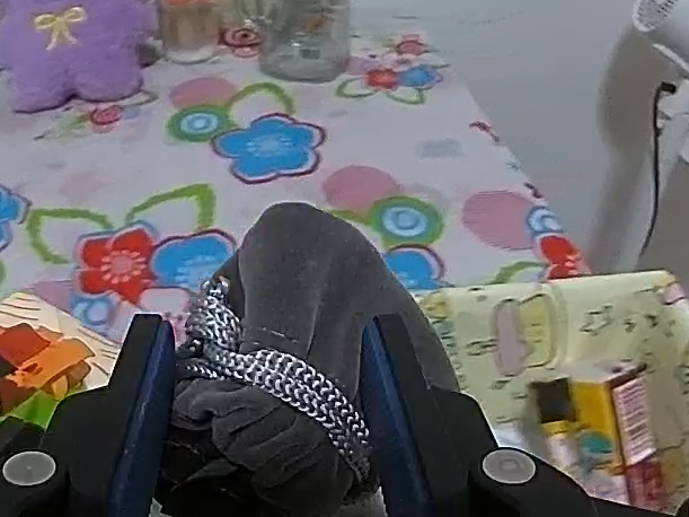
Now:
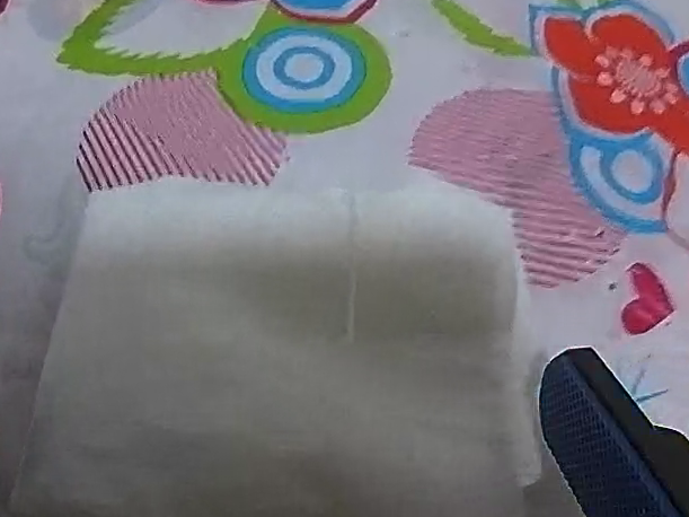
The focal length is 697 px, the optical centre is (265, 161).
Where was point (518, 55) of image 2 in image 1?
[63, 263]
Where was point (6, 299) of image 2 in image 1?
out of view
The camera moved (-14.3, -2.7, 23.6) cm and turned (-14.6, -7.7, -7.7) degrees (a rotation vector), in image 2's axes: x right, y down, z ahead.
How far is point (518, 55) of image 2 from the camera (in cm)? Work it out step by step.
In image 1: (63, 263)
Lens distortion: too large to triangulate
Depth ≈ 19.7 cm
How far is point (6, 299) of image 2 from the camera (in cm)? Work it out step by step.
In image 1: out of view, so can't triangulate
Depth ≈ 14.8 cm
